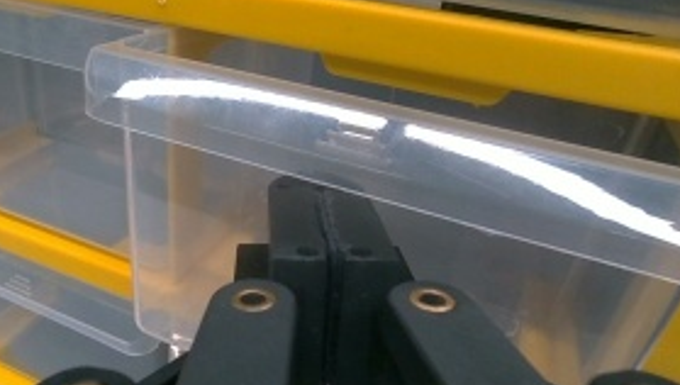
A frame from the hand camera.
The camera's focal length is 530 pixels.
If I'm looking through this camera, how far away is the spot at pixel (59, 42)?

13.2 cm, roughly.

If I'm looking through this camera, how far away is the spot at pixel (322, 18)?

11.6 cm, roughly.

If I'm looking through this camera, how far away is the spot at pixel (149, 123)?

9.1 cm, roughly.

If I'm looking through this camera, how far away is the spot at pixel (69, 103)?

15.8 cm, roughly.

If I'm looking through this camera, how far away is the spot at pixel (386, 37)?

11.4 cm, roughly.

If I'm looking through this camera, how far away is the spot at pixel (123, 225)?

17.0 cm, roughly.

